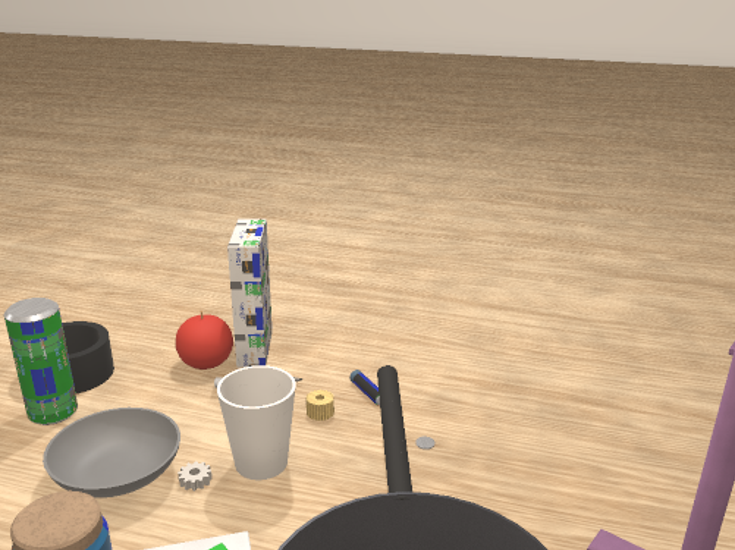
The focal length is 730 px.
**Question:** Is pixel [194, 97] at less than 1000 mm from the camera?
**Answer:** No.

**Question:** Give me the depth of pixel [140, 411]. Answer in mm. Roughly is fine. Reply in plain English.
**Answer:** I'd say 762 mm.

**Question:** Work out how far the cup @ [258, 426] is from the camera's viewpoint. Answer in mm. Roughly is fine. Reply in plain English.
**Answer:** Maybe 676 mm.

